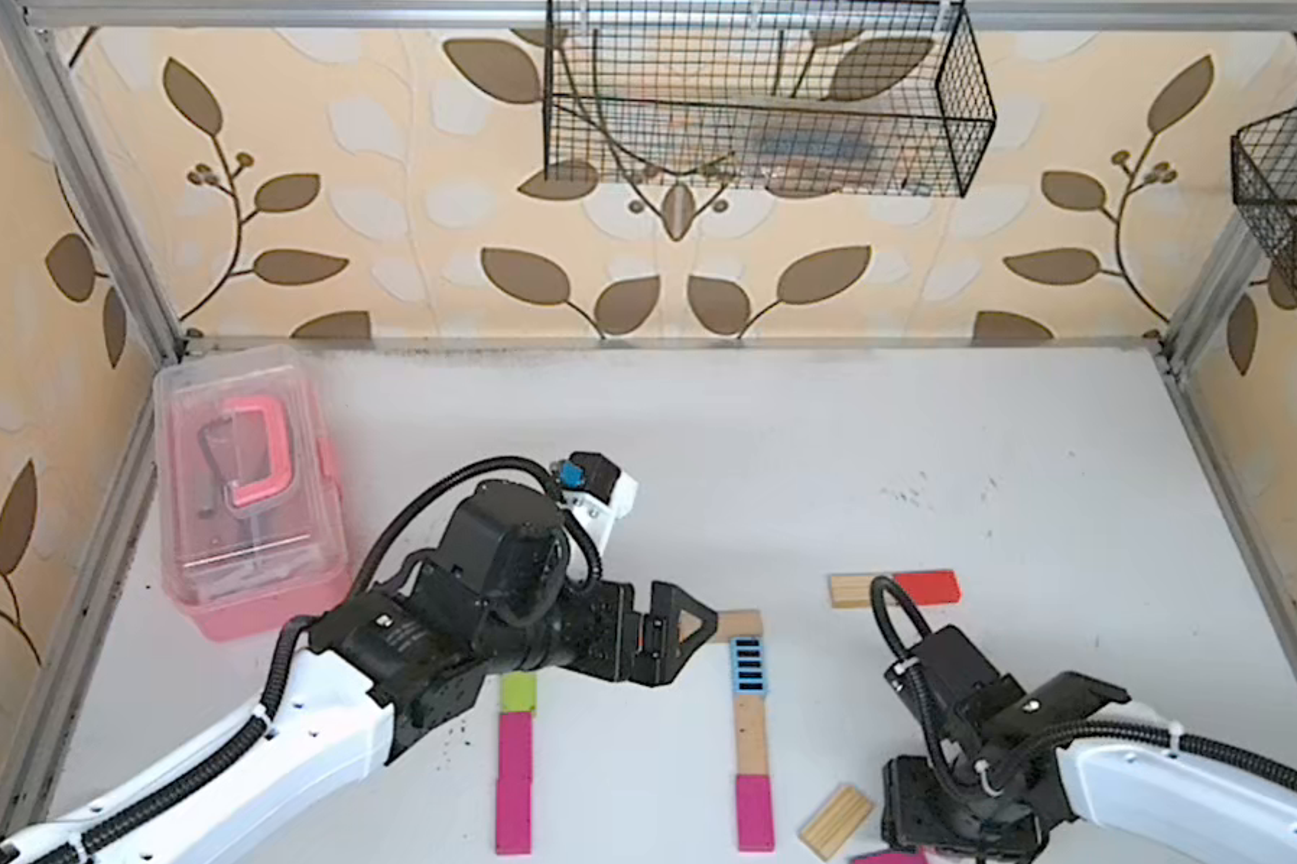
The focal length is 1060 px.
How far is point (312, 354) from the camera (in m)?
1.235
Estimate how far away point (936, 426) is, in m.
1.161
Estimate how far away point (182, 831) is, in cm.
46.4
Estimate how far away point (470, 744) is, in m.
0.929
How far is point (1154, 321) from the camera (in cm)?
124.4
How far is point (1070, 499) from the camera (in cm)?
110.1
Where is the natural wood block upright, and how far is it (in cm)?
(750, 711), 93.5 cm
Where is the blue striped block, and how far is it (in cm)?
(751, 663), 95.6 cm
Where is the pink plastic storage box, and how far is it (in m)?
(253, 525), 0.969 m
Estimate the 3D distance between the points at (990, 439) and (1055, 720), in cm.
54.8
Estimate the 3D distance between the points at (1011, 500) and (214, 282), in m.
0.905
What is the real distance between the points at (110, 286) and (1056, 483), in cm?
103.5
